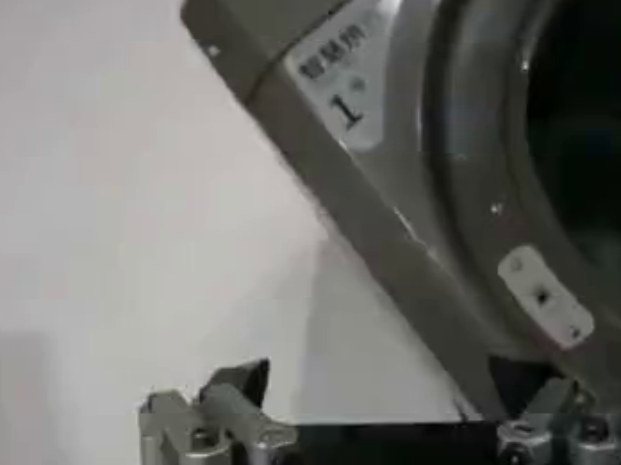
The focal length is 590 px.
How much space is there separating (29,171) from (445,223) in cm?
117.3

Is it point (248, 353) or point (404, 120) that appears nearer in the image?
point (404, 120)

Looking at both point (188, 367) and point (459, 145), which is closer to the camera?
point (459, 145)

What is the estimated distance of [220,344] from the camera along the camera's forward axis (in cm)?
117.9

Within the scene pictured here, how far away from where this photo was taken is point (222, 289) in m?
1.21

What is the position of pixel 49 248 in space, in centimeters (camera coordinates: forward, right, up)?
(130.5, -55.5, -3.5)

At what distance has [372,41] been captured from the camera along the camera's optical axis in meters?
0.50

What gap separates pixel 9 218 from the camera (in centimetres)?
134.4

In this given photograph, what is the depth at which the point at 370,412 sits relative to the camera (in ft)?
3.58

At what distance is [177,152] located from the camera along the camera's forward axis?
51.42 inches

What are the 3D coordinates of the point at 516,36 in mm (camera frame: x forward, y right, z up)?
(472, 170, 161)

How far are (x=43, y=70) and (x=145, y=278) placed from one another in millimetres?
585

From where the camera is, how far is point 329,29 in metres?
0.51

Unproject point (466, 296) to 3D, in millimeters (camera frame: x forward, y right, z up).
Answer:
(439, 119, -49)

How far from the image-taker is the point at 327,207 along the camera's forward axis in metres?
0.50

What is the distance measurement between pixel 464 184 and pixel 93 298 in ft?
3.25

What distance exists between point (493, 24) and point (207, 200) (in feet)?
2.87

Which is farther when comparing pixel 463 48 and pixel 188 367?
pixel 188 367

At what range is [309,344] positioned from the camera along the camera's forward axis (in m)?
1.15

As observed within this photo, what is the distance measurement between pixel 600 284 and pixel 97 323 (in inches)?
41.38

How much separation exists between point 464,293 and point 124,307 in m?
0.94
